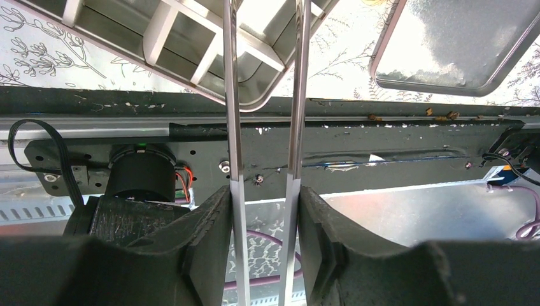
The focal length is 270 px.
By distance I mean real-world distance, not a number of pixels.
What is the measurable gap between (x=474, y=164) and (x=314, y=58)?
0.37 metres

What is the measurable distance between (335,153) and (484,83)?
0.21 meters

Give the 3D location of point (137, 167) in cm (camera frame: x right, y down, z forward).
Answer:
(-12.2, 1.1, 25.0)

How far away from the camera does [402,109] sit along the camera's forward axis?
35.9cm

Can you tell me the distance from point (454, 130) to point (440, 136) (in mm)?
21

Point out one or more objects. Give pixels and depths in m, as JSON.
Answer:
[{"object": "box", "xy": [255, 102], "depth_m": 0.225}]

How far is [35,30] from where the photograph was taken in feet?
0.65

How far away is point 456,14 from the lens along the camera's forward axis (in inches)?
10.64

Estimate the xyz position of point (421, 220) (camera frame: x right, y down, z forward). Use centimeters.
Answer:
(30.0, 12.8, 54.4)

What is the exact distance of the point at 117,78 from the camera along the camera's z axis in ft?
0.77

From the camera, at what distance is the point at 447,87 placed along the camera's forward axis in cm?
33.1

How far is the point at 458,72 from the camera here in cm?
32.1

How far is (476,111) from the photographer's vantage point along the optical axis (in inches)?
15.66

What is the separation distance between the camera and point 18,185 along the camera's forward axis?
0.907 feet

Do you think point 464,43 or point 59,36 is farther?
point 464,43

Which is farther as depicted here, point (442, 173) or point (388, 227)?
point (388, 227)

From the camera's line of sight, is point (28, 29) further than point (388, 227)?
No

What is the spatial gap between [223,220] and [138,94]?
211 mm
